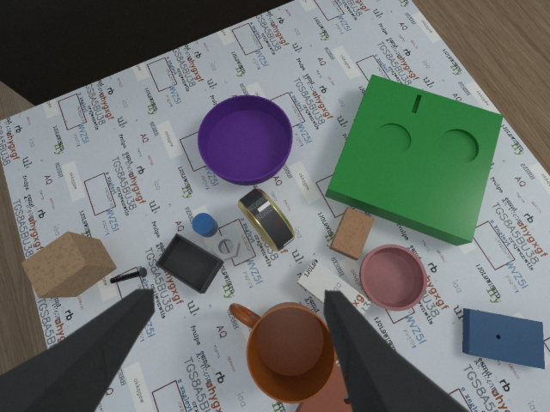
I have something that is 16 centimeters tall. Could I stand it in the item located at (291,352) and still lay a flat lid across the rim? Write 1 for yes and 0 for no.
0
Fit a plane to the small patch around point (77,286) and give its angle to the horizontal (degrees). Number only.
90
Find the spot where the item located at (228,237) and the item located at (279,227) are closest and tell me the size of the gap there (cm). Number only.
3
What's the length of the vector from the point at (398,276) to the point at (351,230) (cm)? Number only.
9
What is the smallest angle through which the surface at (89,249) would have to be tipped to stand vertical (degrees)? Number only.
0
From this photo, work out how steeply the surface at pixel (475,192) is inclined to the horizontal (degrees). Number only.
0
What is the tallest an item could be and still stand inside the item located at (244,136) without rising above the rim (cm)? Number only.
3
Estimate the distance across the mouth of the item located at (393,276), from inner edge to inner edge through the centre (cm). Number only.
8
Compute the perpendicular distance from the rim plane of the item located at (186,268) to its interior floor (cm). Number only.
2
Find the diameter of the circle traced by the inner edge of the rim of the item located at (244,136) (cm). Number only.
13
